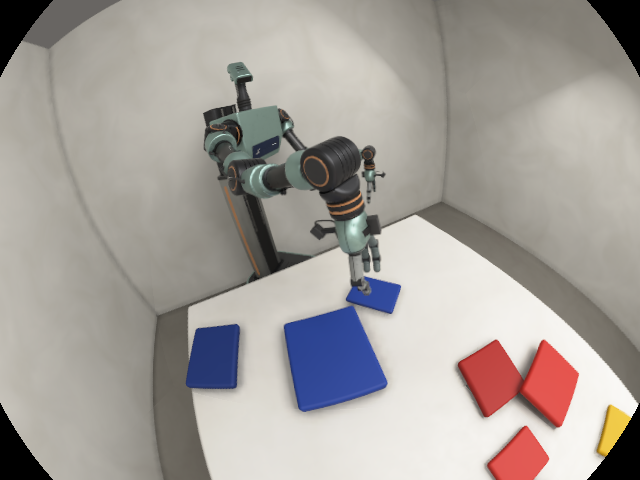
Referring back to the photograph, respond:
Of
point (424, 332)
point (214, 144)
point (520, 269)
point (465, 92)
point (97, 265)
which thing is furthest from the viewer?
point (465, 92)

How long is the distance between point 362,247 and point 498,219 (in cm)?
224.9

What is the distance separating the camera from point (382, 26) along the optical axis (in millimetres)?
1084

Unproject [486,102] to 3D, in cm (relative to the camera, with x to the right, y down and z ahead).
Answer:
(154.9, -127.9, 129.6)

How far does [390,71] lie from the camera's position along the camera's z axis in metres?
1.33

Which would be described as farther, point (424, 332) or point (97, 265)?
point (97, 265)

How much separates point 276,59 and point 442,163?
6.606 ft

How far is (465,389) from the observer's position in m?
0.30

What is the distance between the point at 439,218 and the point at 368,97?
57.20 inches

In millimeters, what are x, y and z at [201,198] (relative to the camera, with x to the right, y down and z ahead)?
(-789, -276, 1275)

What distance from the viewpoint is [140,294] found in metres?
1.34

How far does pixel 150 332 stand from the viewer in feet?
4.17

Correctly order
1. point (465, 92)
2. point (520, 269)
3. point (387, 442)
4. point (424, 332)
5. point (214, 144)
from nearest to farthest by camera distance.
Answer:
point (387, 442) → point (424, 332) → point (214, 144) → point (520, 269) → point (465, 92)

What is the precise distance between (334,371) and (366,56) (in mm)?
1883

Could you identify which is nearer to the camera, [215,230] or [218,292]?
[215,230]

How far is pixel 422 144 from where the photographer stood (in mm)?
1843

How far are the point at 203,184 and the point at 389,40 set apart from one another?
184.5 cm

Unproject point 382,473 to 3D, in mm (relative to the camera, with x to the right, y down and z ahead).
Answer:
(109, 407, 205)

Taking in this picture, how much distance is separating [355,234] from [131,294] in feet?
6.03

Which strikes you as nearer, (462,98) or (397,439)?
(397,439)

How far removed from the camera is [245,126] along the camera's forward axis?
29.30 inches

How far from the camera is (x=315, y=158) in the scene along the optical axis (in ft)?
0.91

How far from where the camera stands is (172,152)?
1.04m
